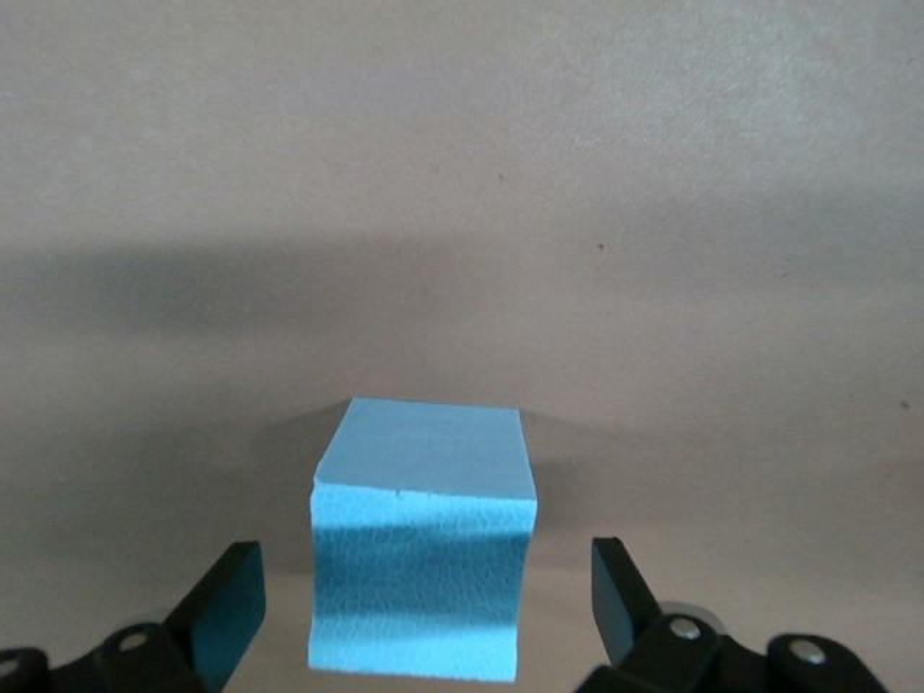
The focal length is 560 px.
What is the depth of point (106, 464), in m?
0.208
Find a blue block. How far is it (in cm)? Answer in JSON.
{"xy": [425, 491], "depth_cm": 13.3}
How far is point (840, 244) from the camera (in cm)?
18.6
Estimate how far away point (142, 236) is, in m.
0.186
